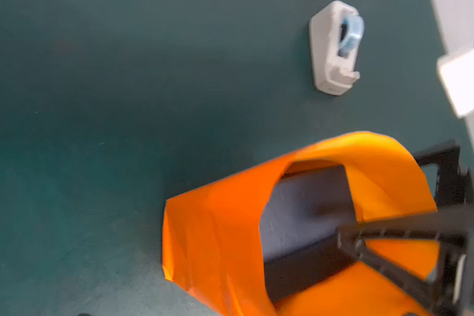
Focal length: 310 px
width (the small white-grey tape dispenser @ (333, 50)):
6.8 centimeters
